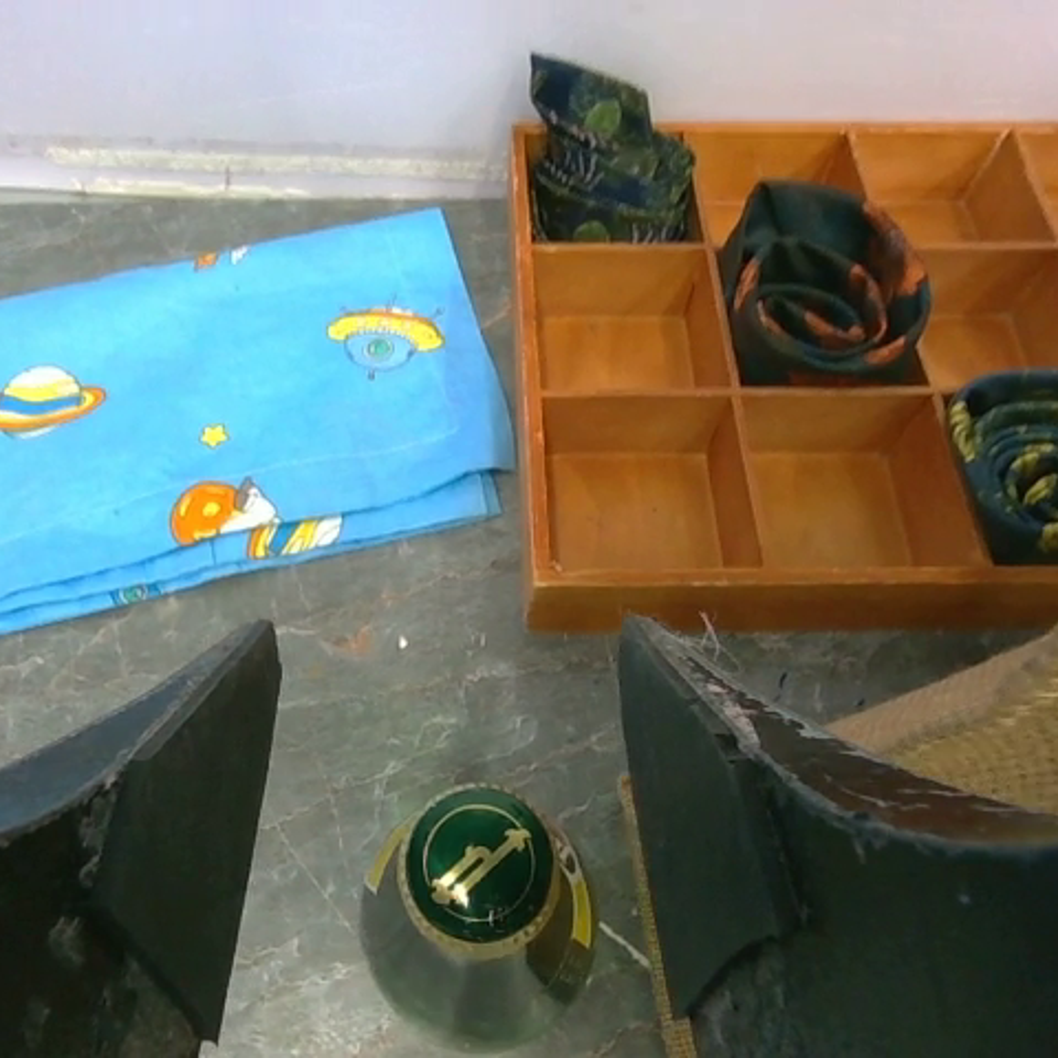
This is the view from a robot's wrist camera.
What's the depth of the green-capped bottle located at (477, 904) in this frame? 13.9 centimetres
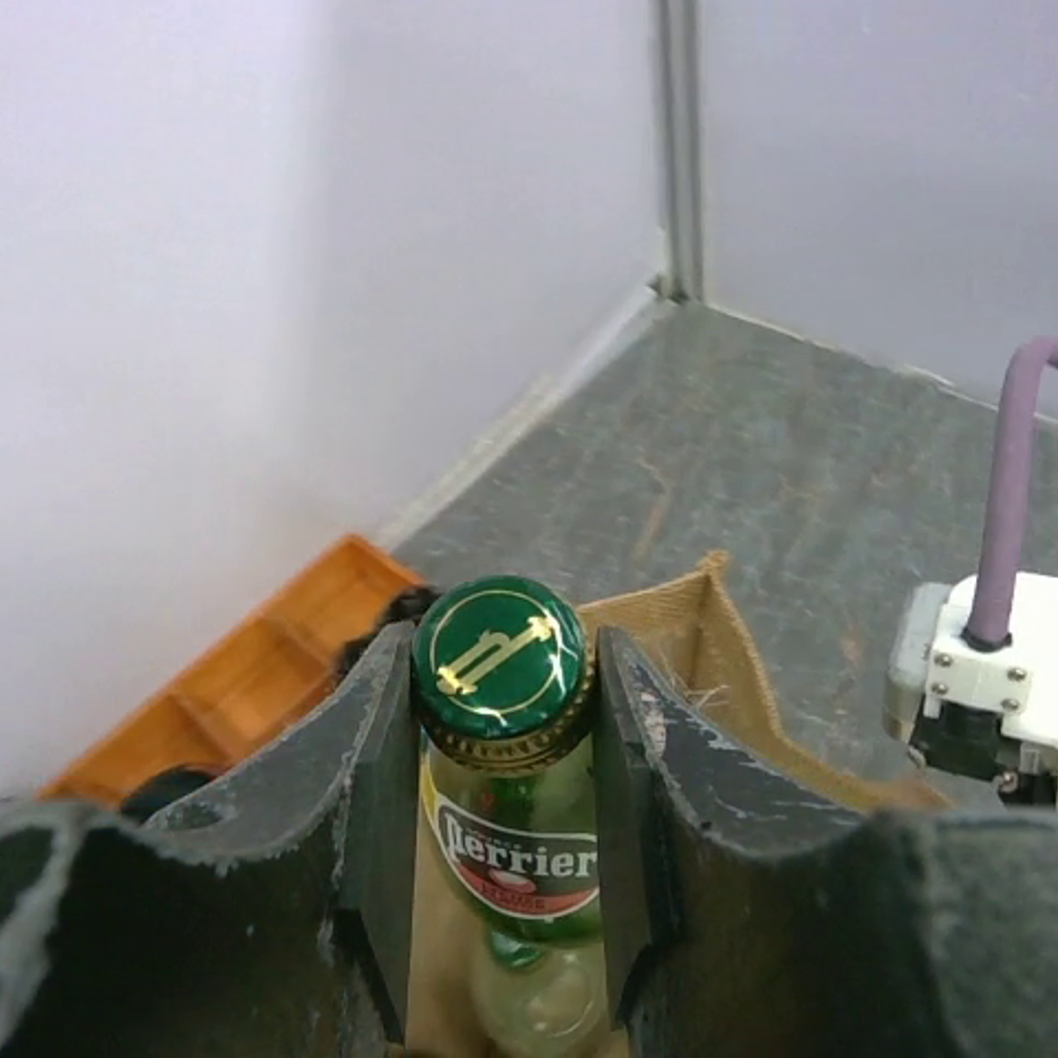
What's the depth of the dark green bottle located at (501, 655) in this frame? 12.1 centimetres
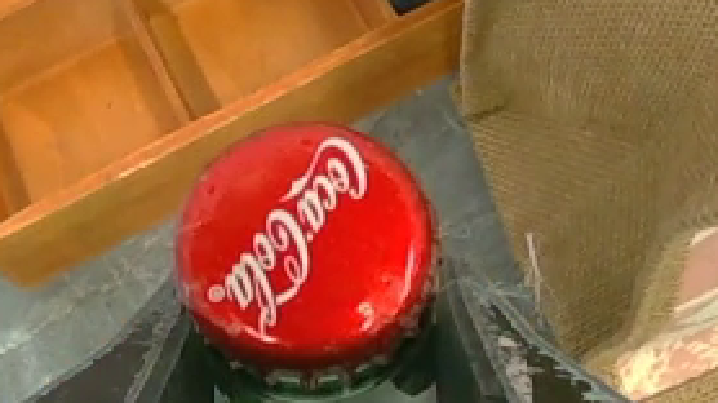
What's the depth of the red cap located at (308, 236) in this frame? 11.6 centimetres
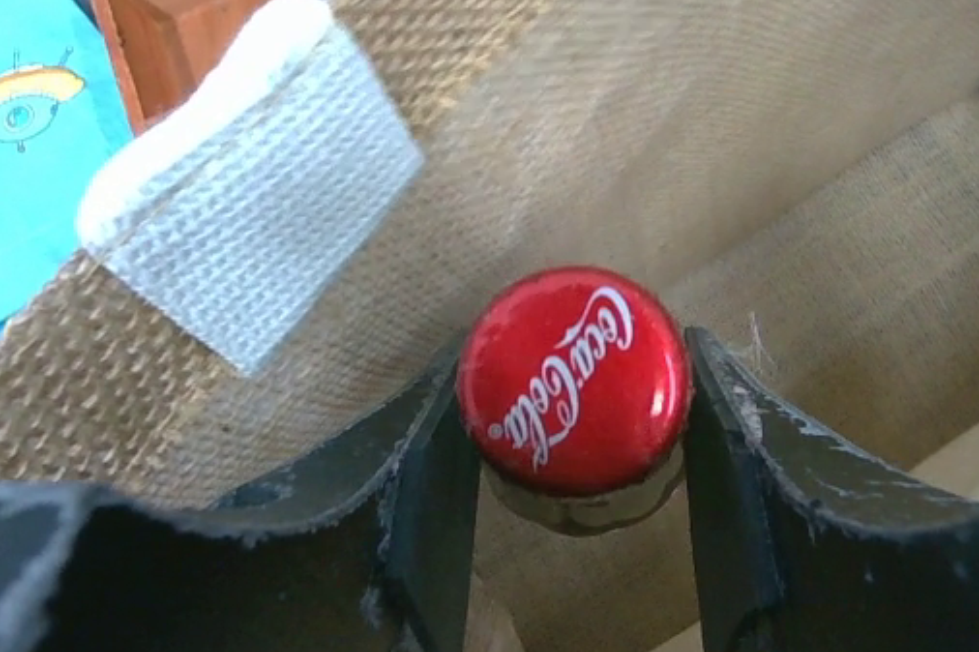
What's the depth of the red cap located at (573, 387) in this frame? 10.7 centimetres
